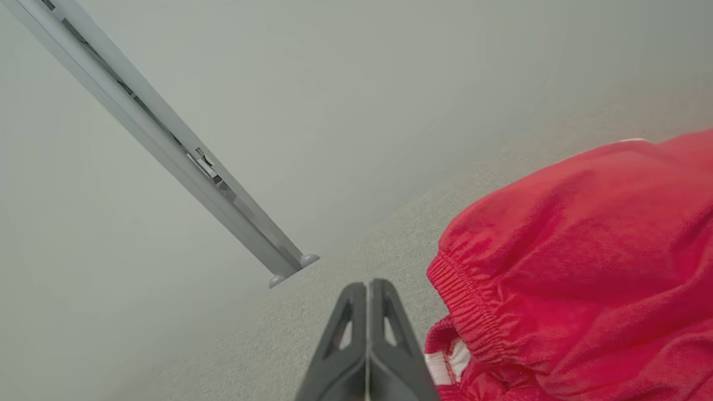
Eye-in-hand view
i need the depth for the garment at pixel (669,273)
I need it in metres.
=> 0.148
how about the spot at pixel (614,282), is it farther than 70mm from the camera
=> Yes
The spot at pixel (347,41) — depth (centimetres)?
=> 63.9
